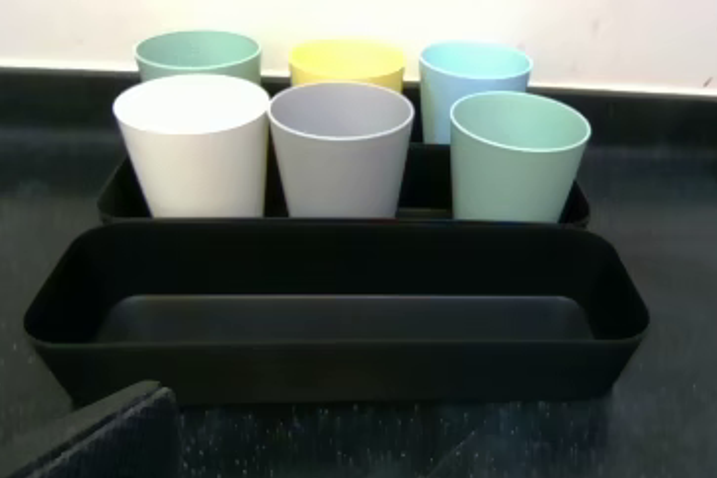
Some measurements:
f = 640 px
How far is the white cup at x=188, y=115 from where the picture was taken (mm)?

351 mm

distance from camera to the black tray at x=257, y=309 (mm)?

326 mm

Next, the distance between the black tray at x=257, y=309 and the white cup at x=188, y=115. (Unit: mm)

116 mm

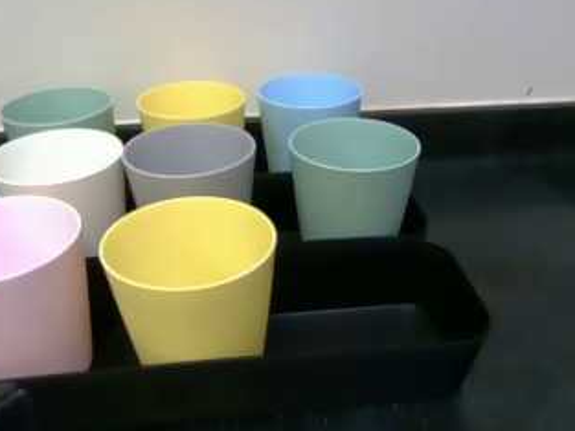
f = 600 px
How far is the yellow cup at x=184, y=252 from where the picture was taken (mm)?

300 mm

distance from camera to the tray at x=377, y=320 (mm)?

343 mm

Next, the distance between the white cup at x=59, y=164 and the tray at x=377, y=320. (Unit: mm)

211 mm

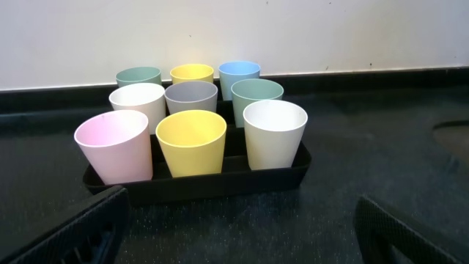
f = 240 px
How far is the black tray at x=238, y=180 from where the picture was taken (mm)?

270 mm

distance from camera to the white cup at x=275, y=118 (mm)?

306 mm

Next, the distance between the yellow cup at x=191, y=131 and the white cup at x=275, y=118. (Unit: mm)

109 mm

